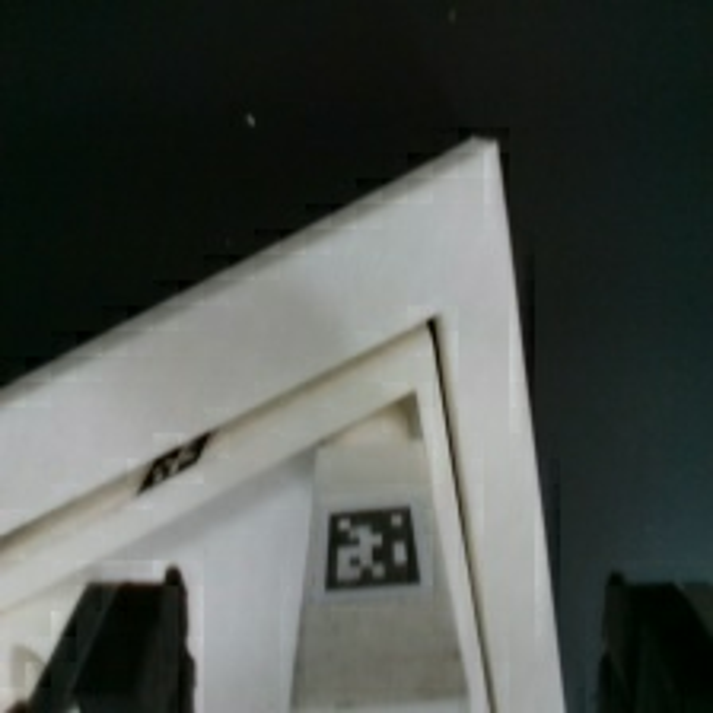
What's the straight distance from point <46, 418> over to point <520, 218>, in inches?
Roughly 5.7 in in a straight line.
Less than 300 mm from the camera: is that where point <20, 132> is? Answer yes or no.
Yes.
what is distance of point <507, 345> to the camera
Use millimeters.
It's about 140 mm away.
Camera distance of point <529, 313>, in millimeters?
168 mm or so.
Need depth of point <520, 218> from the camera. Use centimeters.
Around 16.3 cm.
